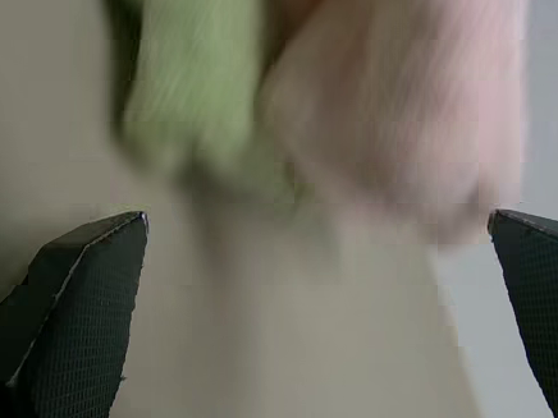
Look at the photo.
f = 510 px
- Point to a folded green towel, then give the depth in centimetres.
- (x=184, y=41), 10.9 cm
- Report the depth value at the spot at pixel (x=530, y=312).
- 8.9 cm
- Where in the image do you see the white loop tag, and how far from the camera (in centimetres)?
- I can't see the white loop tag here.
